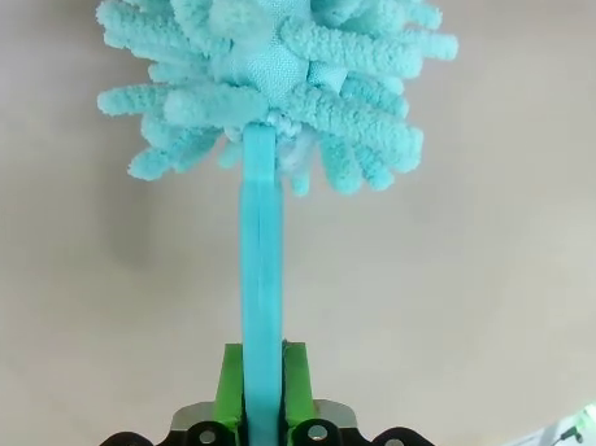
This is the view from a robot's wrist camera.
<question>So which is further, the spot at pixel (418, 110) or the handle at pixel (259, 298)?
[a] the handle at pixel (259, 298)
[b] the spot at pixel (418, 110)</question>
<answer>b</answer>
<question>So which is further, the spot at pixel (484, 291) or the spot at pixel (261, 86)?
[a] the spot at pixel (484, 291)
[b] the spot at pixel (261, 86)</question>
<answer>a</answer>
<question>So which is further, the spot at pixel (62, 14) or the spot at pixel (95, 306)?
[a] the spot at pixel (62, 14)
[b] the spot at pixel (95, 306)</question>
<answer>b</answer>
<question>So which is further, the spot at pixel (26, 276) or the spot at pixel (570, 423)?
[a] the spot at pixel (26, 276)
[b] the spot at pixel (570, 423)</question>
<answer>b</answer>
